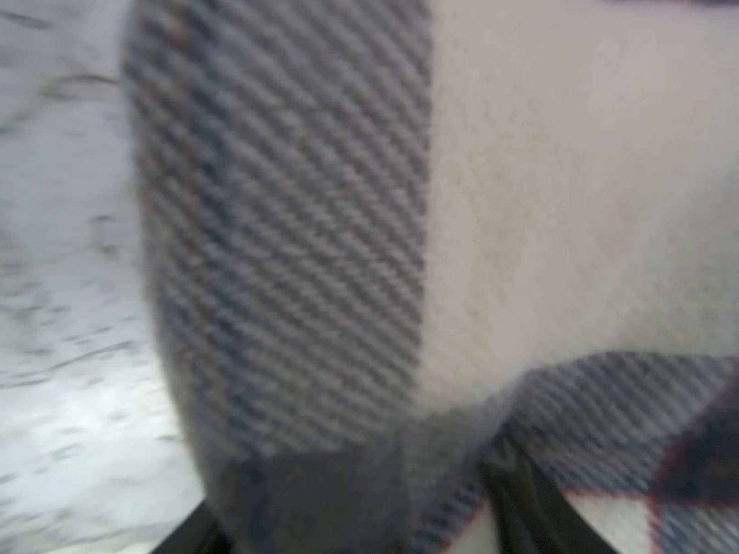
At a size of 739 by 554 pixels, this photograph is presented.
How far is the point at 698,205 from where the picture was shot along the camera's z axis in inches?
2.35

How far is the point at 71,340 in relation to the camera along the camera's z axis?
0.298ft

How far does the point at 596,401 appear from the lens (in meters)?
0.069

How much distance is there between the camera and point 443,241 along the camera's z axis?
5.7 centimetres

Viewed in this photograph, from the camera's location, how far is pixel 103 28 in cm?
8.3

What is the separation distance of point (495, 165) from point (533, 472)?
64mm

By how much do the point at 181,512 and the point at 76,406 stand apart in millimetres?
43

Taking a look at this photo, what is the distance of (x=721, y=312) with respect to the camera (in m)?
0.061

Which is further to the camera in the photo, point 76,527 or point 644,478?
point 76,527

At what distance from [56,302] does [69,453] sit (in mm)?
40

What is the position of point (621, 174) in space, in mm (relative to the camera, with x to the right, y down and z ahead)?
(52, -20, 61)

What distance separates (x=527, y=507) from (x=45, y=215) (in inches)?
5.27

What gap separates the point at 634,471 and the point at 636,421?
1.2cm

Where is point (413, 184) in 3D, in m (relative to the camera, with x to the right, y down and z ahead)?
(0.008, -0.015, 0.054)

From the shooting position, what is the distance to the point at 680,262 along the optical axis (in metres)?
0.060

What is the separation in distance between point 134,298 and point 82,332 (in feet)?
0.049

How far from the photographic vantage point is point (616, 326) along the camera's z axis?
64mm

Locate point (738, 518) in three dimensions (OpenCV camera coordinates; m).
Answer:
(0.087, 0.053, 0.068)

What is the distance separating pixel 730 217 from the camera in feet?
0.194

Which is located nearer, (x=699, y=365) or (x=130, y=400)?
(x=699, y=365)

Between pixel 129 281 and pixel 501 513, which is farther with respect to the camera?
pixel 129 281
